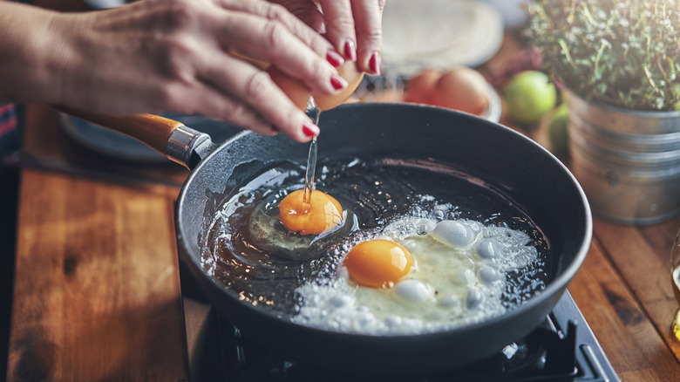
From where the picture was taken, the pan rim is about 19.2 inches away.
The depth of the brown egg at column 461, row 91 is 33.6 inches.
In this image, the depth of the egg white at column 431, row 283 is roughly 22.7 inches.
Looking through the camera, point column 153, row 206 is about 31.4 inches away.
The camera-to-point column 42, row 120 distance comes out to 35.8 inches.
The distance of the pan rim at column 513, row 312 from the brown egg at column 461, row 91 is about 15.9 inches.
